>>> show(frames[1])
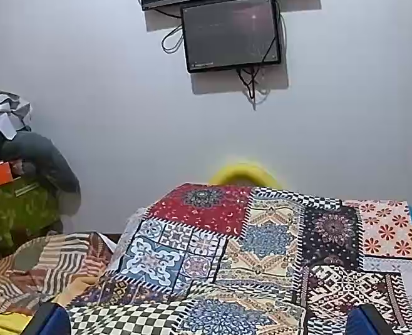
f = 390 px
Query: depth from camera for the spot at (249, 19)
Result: 1.47 m
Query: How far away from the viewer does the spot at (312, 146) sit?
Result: 1.60 m
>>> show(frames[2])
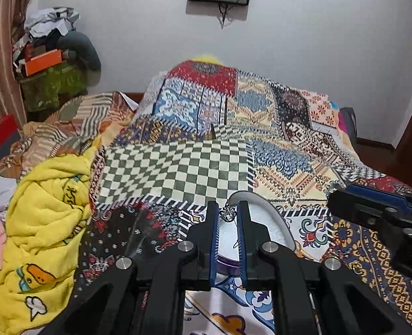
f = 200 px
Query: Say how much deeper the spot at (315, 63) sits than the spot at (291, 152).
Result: 0.86 m
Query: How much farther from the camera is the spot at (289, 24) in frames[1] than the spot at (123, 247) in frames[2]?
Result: 1.27 m
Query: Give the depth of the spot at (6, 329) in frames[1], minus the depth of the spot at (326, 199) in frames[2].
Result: 0.36 m
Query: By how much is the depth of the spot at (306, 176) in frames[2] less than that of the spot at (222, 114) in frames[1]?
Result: 1.39 m
